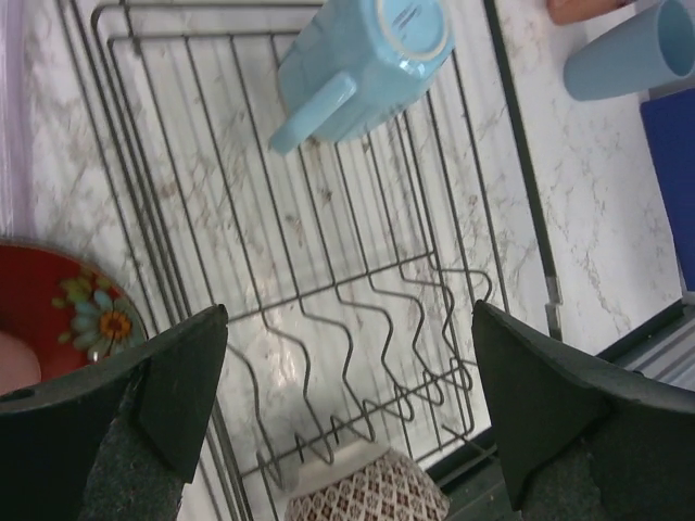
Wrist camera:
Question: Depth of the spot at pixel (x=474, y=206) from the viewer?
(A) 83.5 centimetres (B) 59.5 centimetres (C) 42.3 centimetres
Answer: (C) 42.3 centimetres

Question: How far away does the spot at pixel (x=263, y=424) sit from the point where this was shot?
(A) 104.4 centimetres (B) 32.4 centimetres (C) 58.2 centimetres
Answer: (B) 32.4 centimetres

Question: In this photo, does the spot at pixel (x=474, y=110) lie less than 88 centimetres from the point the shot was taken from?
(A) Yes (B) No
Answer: (A) Yes

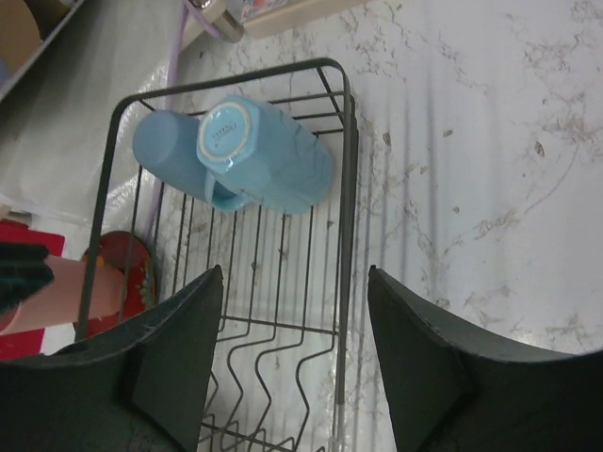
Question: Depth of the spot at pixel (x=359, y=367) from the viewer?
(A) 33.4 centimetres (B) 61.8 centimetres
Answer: (A) 33.4 centimetres

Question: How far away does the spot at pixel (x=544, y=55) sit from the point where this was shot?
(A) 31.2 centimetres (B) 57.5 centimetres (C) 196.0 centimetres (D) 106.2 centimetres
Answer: (A) 31.2 centimetres

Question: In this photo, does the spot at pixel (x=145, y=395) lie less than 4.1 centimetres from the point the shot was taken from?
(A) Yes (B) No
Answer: (B) No

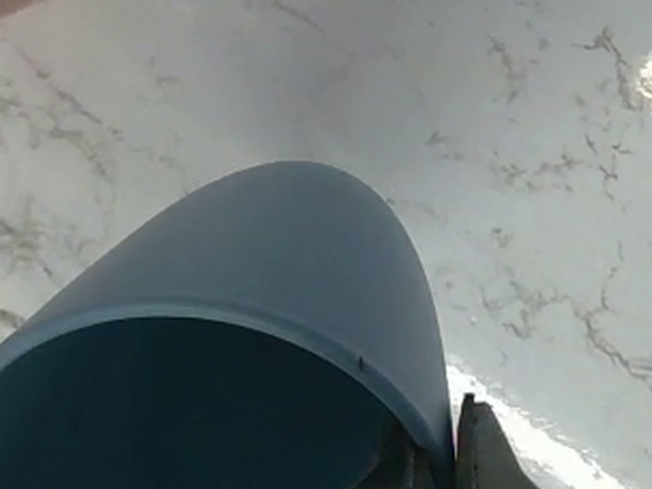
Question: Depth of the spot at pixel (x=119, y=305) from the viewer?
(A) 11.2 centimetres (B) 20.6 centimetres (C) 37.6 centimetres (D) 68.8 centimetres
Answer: (A) 11.2 centimetres

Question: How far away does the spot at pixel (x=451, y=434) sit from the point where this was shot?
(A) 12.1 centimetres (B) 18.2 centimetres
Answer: (A) 12.1 centimetres

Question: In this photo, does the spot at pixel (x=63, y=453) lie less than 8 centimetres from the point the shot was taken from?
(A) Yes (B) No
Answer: (B) No

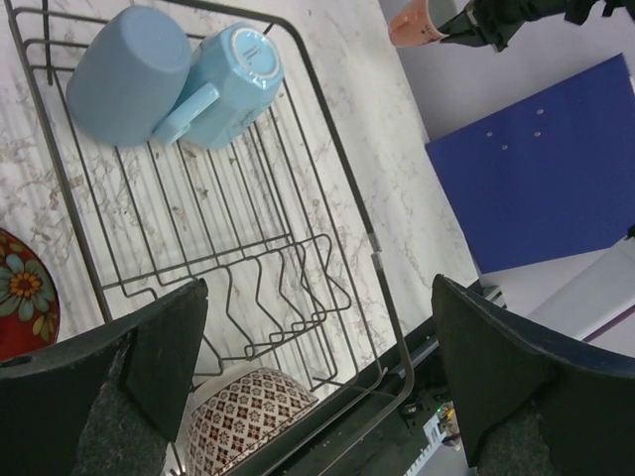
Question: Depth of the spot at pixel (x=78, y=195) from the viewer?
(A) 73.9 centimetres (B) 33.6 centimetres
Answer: (B) 33.6 centimetres

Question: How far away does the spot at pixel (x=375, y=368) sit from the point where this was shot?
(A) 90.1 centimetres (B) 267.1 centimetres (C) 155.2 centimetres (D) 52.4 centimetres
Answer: (D) 52.4 centimetres

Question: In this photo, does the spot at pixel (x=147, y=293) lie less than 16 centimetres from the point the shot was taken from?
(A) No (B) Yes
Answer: (A) No

